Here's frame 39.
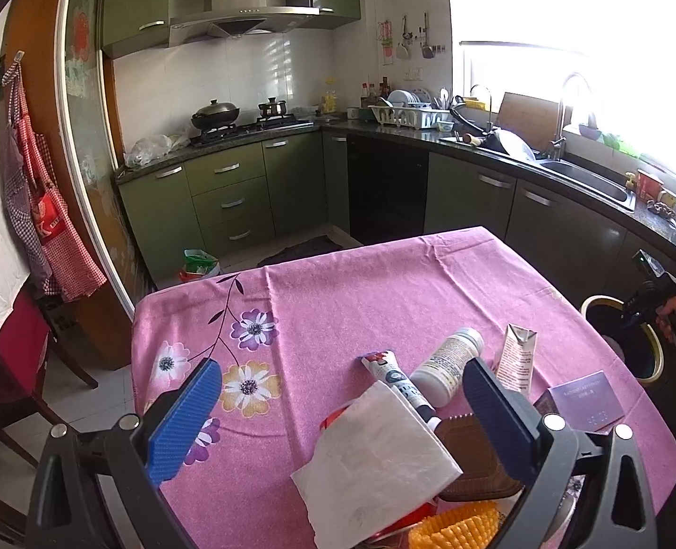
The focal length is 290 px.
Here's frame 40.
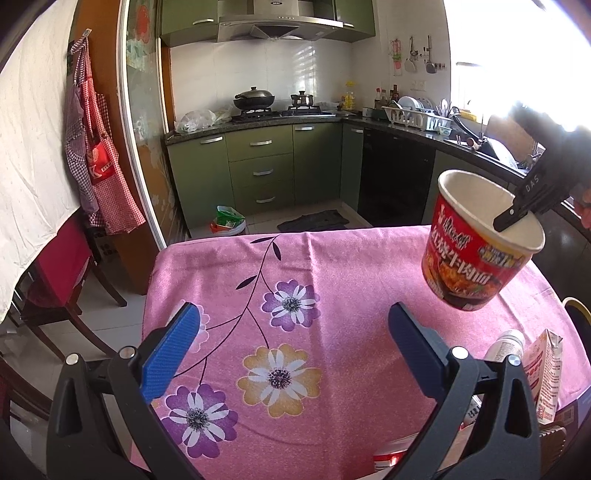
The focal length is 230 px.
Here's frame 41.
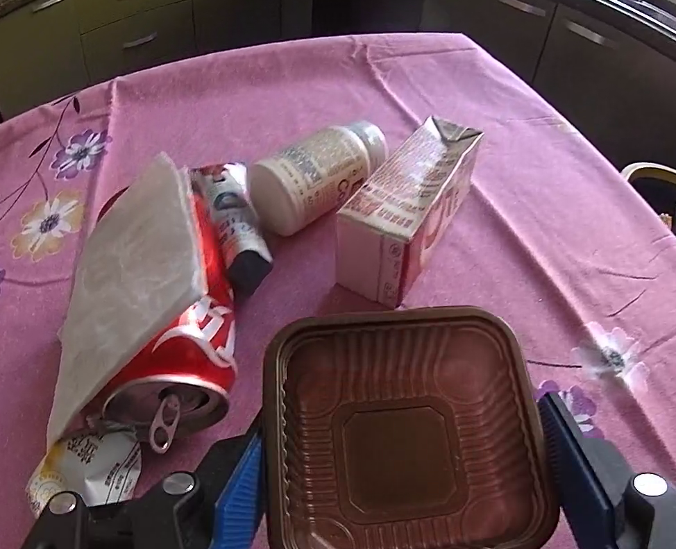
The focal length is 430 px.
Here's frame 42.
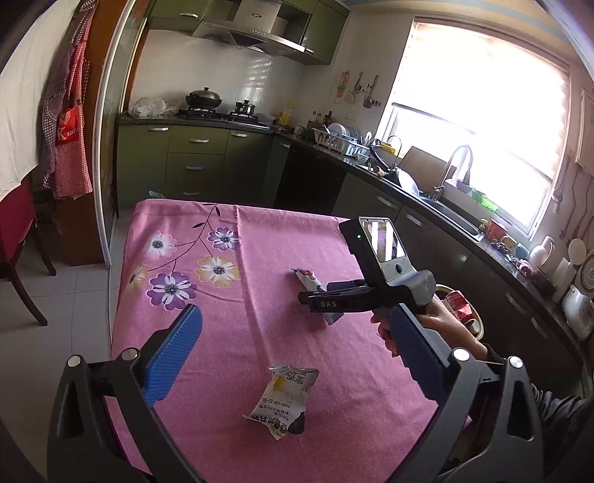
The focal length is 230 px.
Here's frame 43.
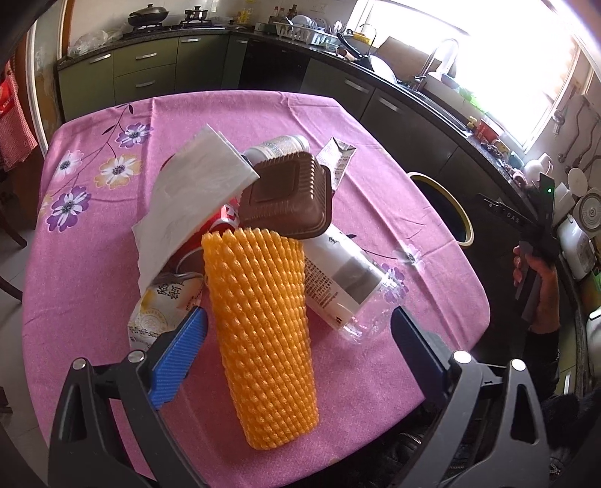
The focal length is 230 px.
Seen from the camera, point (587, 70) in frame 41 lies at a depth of 70.9cm.
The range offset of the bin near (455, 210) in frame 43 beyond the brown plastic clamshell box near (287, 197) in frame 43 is 38.0cm.
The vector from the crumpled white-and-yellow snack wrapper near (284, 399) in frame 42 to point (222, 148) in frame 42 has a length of 181.6cm.
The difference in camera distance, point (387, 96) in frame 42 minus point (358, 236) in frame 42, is 125.9cm.
